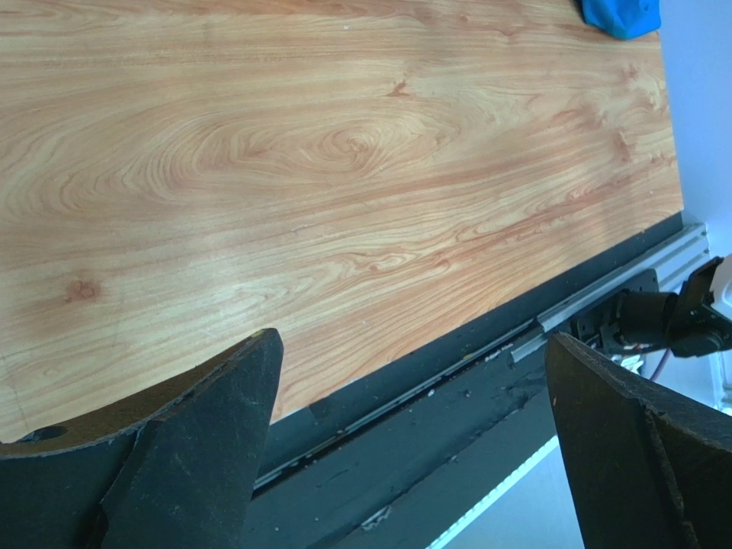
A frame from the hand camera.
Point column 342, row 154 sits 14.4in from the camera.
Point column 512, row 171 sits 18.6in from the camera.
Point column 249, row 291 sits 12.8in from the camera.
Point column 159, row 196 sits 11.6in from the camera.
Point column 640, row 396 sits 3.5in from the camera.
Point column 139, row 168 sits 11.4in from the camera.
